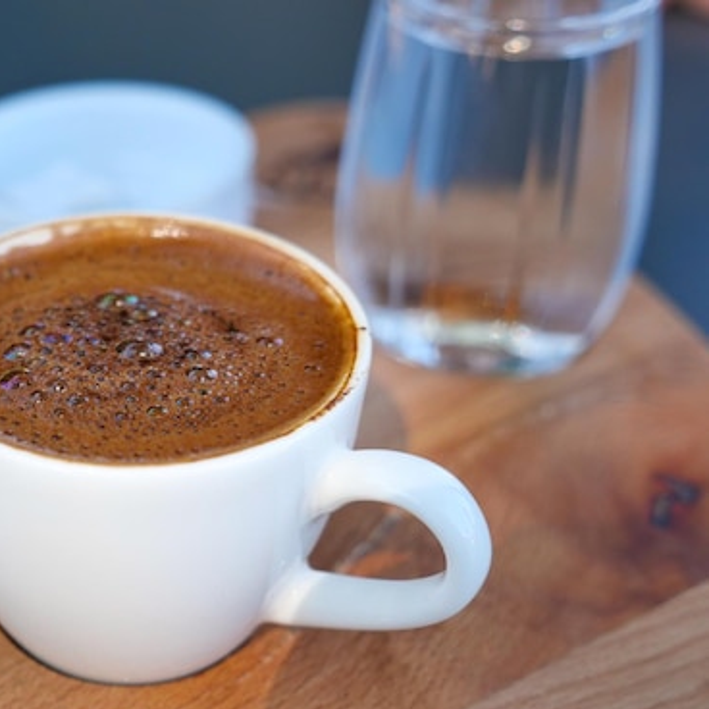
Q1. How far is the white ceramic bowl at (89, 158) away from the coffee foam at (137, 347)? Reply in plain English.
A1. 13.1 cm or so.

Q2. Compute the depth of the white ceramic bowl in camera coordinates. Reply in plain English.
A2. I'd estimate 41.7 cm.

Q3. Estimate the distance that separates the cup rim at (145, 220) and the white ceramic cup at (174, 517). Reply in plain English.
A3. My estimate is 6.5 cm.

Q4. Camera-wise, the spot at (301, 178) or the cup rim, which is closer? Reply in plain English.
A4. It's the cup rim.

Q5. Let me know the depth of the white ceramic cup at (174, 517). Reply in plain English.
A5. Its depth is about 27.1 cm.

Q6. How far away does the coffee foam sit from the point where this was shot? Reply in plain English.
A6. It's about 29.3 cm away.

